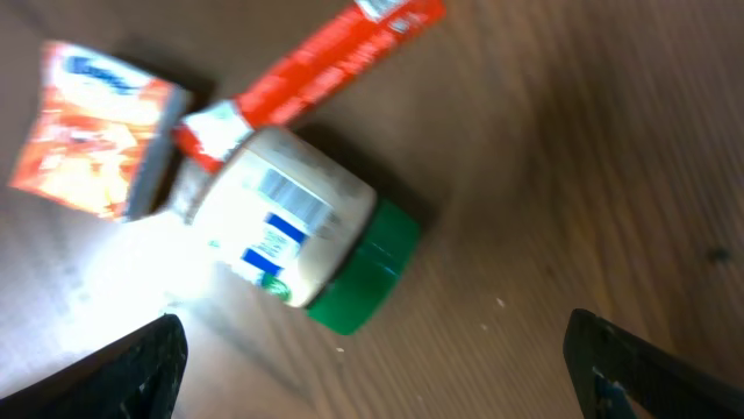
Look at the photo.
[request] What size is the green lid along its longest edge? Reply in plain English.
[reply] At full length, the green lid measures close to 60 mm.
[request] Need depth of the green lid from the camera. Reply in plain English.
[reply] Relative to the camera, the green lid sits at a depth of 157 mm.
